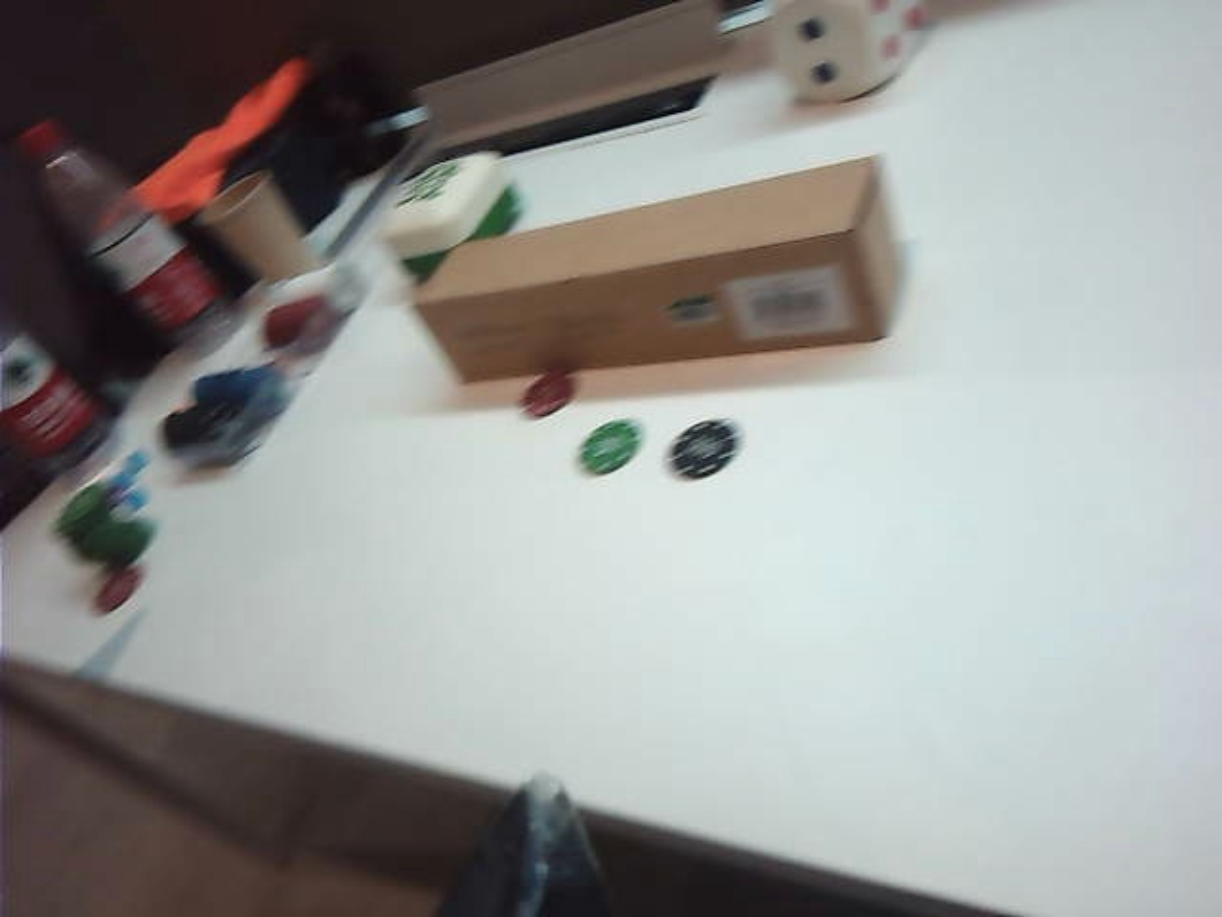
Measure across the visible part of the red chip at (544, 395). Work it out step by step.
Physical span ≈ 3.5 cm
Opposite edges: (523, 409), (571, 380)
Span in pixels = √((571 - 523)² + (409 - 380)²) = 56 px
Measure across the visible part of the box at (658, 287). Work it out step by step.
Physical span ≈ 9.1 cm
Opposite edges: (642, 207), (673, 360)
Span in pixels = √((673 - 642)² + (360 - 207)²) = 156 px
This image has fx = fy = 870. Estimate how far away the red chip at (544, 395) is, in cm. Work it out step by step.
Distance from the camera = focal length × physical span / span in pixels = 870 × 3.5 / 56 = 54.4 cm
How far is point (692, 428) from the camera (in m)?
0.46
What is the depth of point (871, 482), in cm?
38.7
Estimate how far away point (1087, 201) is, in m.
0.45
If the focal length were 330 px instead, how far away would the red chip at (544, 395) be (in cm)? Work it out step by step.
Distance from the camera = focal length × physical span / span in pixels = 330 × 3.5 / 56 = 20.6 cm
